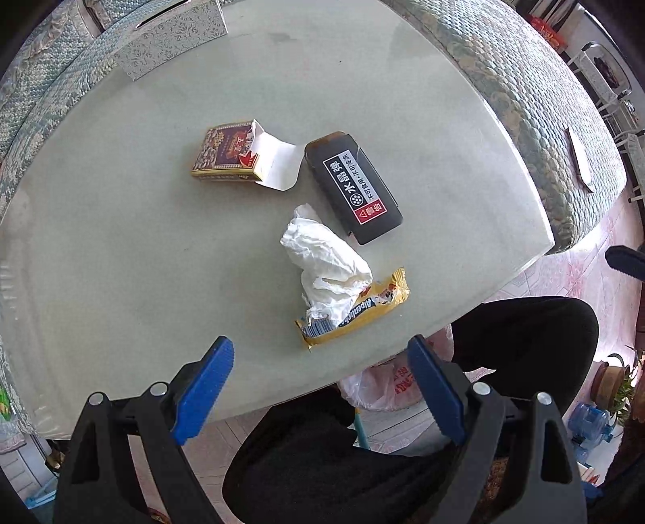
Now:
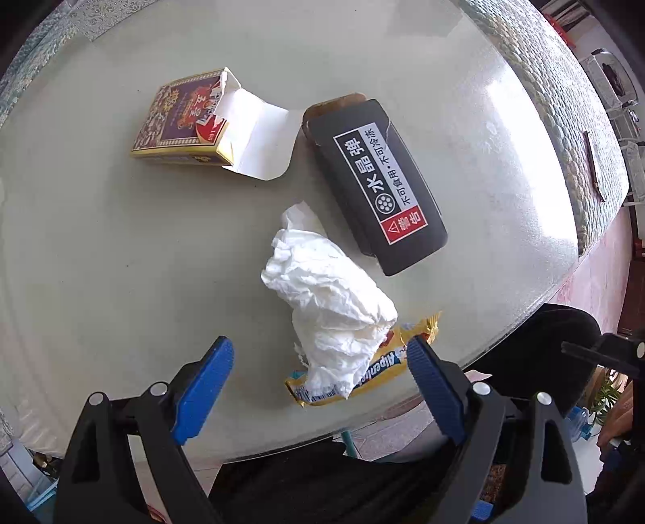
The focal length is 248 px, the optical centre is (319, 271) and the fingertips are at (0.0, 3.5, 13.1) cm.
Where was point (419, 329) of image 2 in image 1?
[387, 281]
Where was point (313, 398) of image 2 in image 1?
[314, 332]
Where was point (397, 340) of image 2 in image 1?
[372, 291]
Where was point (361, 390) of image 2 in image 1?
[350, 328]
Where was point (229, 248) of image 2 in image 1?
[260, 235]
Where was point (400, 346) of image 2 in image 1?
[375, 295]
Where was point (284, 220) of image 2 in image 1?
[295, 214]
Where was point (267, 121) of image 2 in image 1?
[282, 153]
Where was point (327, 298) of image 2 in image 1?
[319, 253]
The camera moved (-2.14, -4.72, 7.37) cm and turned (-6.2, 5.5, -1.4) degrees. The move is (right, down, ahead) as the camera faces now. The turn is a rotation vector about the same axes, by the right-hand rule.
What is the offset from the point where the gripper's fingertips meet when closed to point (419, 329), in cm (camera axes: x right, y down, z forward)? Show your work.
In image 1: (387, 281)
Lens distortion: small
Without the rotation = (387, 281) rotated by (6.2, -5.5, 1.4) degrees = (362, 256)
Shift in y = 256 − 329 = -73 px
Pixels from centre = 256 − 271 = -15 px
Depth = (focal length × move down − pixels from centre × move ahead) / shift = (248 × (-4.72) − (-15) × 7.37) / (-73) = (-1170.56 − (-110.55)) / (-73) = -1060.01 / (-73) = 14.5 cm
Right of the camera ≈ 6.4 cm
Down from the camera ≈ 3.7 cm
Offset = (right, down, depth) − fingertips = (6.4, 3.7, 14.5) − (0.0, 3.5, 13.1) = (6.4, 0.2, 1.4) cm
If I closed now, would that point be between the fingertips? no
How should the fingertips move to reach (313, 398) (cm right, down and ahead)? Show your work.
In image 1: (314, 332)
Lens distortion: too large to triangulate
Depth ≈ 13.8 cm
Right of the camera ≈ -0.4 cm
Down from the camera ≈ 7.8 cm
Offset = (right, down, depth) − fingertips = (-0.4, 7.8, 13.8) − (0.0, 3.5, 13.1) = (-0.4, 4.3, 0.7) cm
If I closed now, would that point be between the fingertips? no
